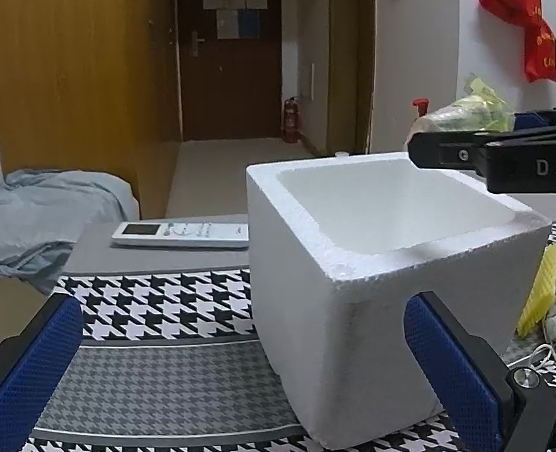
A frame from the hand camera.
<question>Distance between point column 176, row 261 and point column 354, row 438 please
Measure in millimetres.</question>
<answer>319 millimetres</answer>
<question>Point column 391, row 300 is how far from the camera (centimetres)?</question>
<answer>18.5 centimetres</answer>
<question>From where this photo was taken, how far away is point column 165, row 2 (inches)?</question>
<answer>96.9 inches</answer>
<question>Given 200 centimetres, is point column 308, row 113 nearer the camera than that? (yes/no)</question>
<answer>no</answer>
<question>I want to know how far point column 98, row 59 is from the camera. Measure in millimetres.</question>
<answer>1195 millimetres</answer>
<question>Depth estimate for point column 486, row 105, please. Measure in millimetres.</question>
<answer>204 millimetres</answer>
